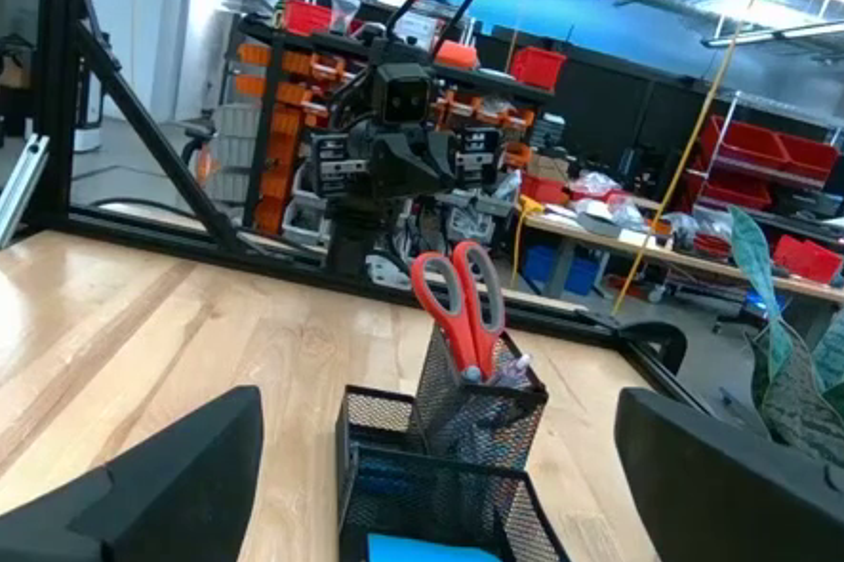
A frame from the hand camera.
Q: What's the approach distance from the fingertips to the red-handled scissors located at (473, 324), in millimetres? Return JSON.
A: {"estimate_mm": 271}
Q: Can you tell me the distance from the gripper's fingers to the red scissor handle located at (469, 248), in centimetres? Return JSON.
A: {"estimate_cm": 31.8}
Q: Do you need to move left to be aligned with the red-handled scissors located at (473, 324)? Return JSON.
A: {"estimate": false}
